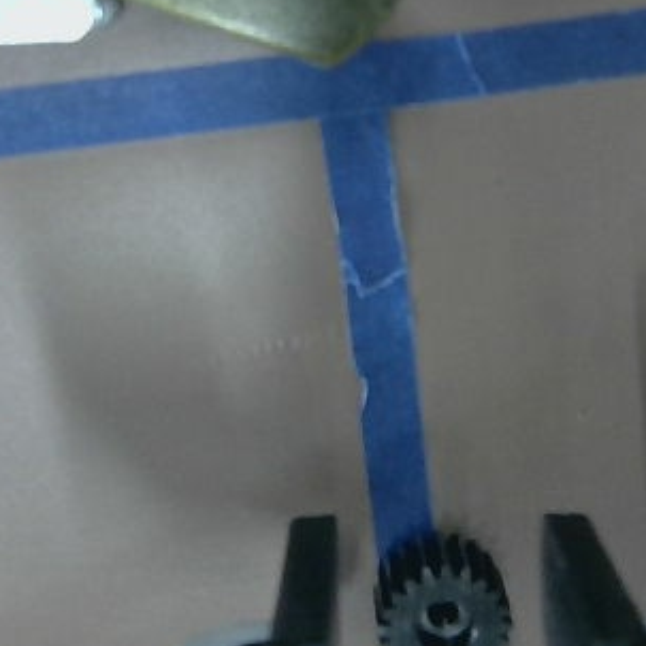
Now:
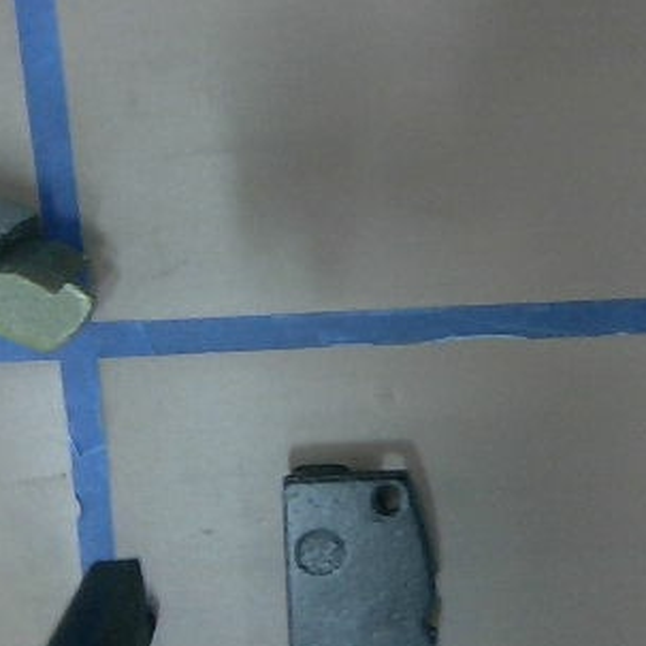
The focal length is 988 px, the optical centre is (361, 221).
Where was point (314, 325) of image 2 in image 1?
out of view
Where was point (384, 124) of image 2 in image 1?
out of view
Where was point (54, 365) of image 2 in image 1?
[311, 128]
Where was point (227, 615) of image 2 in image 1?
hidden
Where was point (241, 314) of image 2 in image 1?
[638, 3]
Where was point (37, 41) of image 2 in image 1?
out of view
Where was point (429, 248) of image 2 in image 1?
out of view
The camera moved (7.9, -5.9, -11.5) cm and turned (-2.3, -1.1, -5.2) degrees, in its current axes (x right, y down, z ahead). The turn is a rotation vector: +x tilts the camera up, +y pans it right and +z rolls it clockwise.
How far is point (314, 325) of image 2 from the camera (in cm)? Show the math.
Same point in image 1: out of view, so can't triangulate
Depth ≈ 26.1 cm
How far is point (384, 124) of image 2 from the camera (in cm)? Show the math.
Same point in image 1: out of view, so can't triangulate
Depth ≈ 24.8 cm
